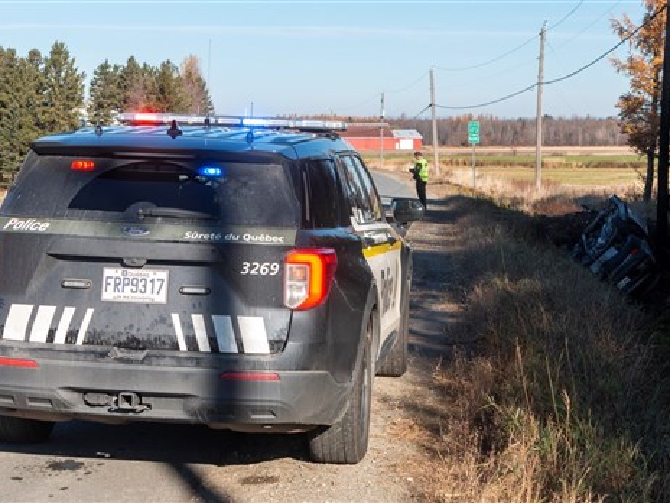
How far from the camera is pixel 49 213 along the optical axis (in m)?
4.71

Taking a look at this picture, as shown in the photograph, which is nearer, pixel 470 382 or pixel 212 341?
pixel 212 341

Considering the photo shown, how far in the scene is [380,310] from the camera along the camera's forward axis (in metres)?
5.95

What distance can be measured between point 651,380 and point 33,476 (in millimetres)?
4420

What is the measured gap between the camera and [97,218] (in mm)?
4650

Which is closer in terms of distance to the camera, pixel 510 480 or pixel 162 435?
pixel 510 480

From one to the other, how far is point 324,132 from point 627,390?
8.51 feet

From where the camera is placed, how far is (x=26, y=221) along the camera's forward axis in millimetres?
4693

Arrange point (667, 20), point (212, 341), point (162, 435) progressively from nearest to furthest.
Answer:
point (212, 341) → point (162, 435) → point (667, 20)

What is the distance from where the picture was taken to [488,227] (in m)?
19.2

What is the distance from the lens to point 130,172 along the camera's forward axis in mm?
4766

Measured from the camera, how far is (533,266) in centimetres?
1189

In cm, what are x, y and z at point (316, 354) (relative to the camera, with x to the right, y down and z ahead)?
(-9, 51, 459)

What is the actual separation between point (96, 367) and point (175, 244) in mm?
710

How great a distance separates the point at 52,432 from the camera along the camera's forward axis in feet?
19.6

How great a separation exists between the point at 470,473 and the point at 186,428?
88.0 inches

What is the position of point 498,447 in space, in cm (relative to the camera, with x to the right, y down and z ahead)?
(94, 112, 531)

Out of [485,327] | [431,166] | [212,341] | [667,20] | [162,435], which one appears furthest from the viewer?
[431,166]

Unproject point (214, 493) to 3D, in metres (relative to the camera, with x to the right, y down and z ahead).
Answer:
(-0.64, 1.27, 4.91)

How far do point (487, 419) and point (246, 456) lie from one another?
1553 millimetres

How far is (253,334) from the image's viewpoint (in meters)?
4.49

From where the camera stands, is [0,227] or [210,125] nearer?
[0,227]

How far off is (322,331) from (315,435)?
0.90 meters
